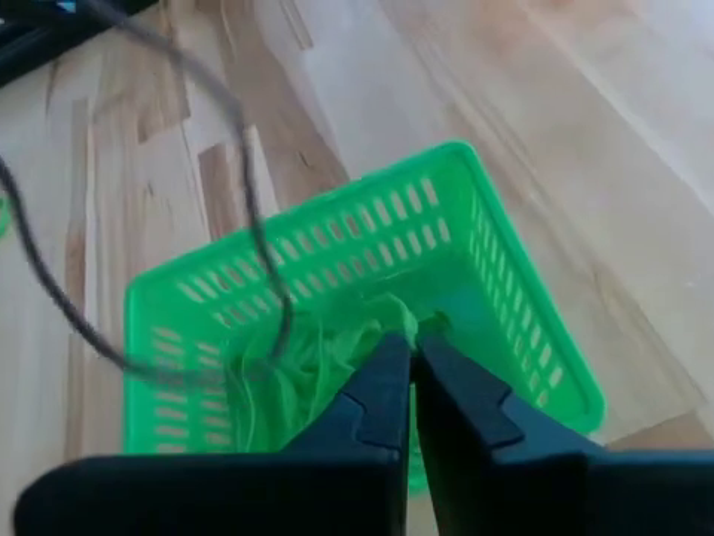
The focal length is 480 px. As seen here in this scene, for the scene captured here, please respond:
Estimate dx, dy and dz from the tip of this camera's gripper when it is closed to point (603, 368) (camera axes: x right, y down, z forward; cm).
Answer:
(8.0, 2.0, 7.3)

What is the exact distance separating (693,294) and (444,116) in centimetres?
15.0

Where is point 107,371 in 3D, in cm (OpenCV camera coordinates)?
(-13.3, 5.5, 26.1)

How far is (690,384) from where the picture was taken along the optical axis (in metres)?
0.169

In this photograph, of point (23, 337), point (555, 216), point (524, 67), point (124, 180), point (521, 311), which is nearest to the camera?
point (521, 311)

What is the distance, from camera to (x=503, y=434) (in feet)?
0.199

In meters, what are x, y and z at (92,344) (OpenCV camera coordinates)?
(-0.145, 0.042, 0.269)

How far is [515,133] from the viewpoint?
0.804 ft

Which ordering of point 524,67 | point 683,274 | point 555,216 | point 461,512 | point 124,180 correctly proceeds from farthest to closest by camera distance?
point 124,180
point 524,67
point 555,216
point 683,274
point 461,512

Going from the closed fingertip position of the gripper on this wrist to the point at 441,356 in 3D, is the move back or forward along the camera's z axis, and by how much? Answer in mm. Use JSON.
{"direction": "back", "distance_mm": 21}

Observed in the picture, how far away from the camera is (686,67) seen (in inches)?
9.01

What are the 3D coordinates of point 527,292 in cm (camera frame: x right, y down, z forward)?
(5.4, 0.8, 15.2)

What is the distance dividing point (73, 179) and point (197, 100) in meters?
0.107

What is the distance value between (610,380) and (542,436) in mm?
141

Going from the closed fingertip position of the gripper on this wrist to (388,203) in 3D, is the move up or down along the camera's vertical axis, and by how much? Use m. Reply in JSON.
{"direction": "up", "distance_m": 0.045}

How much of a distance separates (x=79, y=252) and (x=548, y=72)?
11.92 inches

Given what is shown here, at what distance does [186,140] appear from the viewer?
332 millimetres

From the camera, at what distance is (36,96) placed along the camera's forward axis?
433 mm

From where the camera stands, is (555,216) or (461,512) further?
(555,216)

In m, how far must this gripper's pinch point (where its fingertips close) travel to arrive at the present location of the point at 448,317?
0.100

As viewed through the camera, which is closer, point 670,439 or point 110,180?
point 670,439

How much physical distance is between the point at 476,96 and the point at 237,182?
0.149 m

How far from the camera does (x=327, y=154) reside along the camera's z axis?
11.11 inches

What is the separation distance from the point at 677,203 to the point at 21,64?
538 millimetres

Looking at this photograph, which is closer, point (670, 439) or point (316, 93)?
point (670, 439)

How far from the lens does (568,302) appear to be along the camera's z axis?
19.7 centimetres

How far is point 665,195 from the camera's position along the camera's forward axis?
0.204 metres
